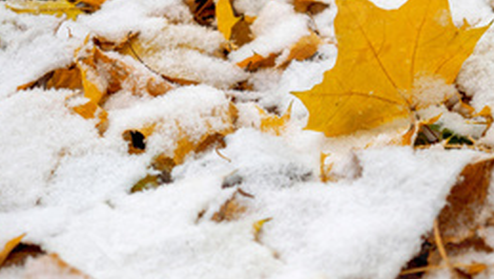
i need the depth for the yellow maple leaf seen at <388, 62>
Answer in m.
Approximately 0.448 m
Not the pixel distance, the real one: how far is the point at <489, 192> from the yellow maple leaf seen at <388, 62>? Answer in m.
Approximately 0.096 m
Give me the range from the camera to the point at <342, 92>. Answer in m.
Approximately 0.447 m
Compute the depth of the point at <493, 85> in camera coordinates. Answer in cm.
Approximately 49.6 cm
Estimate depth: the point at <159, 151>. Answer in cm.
Approximately 46.7 cm
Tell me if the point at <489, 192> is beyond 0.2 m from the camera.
Yes
